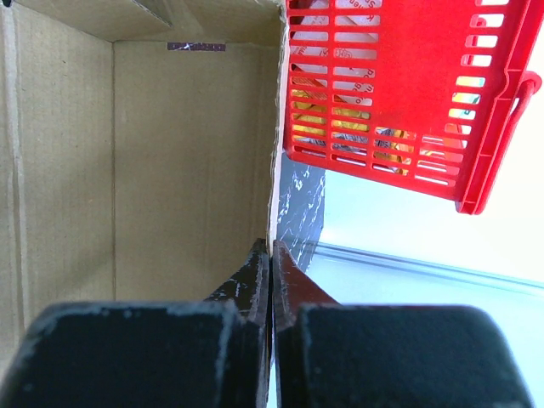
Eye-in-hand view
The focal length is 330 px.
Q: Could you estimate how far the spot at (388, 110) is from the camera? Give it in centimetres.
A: 34.7 centimetres
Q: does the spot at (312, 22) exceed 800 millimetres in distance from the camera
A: No
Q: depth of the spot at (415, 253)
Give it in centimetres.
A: 80.6 centimetres
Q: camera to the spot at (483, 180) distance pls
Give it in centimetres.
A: 33.4 centimetres
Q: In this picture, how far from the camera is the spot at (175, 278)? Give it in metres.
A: 0.183 metres
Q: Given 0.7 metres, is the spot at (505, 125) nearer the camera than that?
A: Yes
